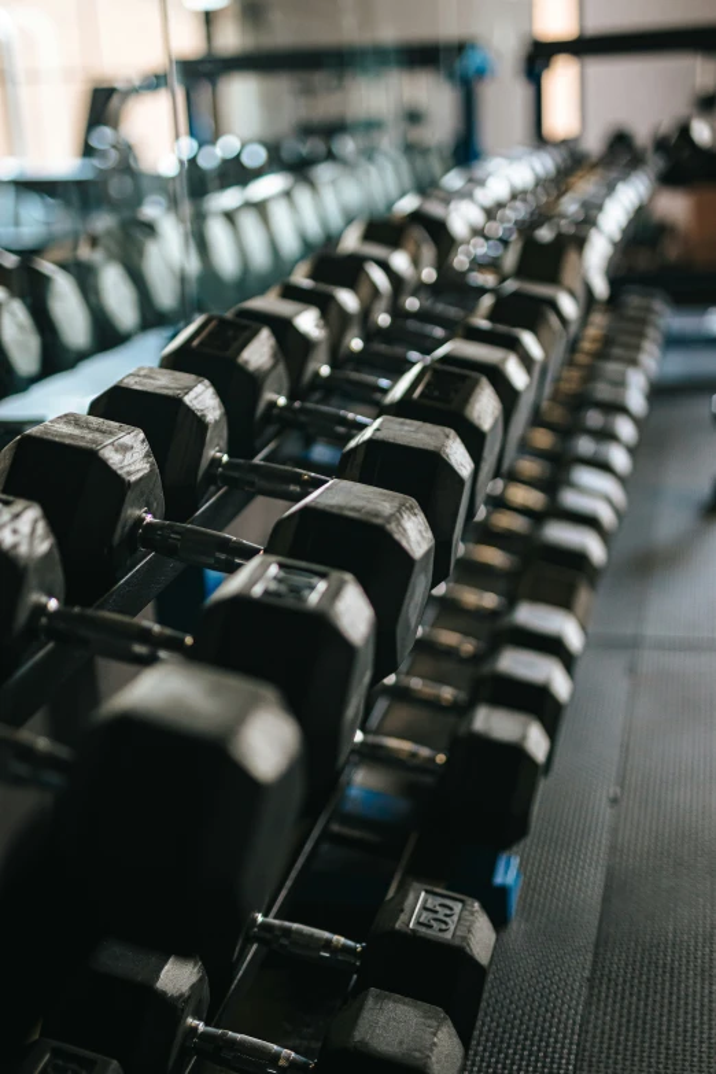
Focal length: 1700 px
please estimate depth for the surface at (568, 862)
Roughly 2.06m from the viewpoint.

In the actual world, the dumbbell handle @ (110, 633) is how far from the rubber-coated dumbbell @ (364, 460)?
About 0.35m.

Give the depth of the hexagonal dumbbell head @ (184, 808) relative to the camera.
Its depth is about 0.99m.

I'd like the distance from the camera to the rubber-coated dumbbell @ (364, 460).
Close to 1.48m.

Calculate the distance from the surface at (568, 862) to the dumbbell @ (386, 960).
Just about 0.57m.

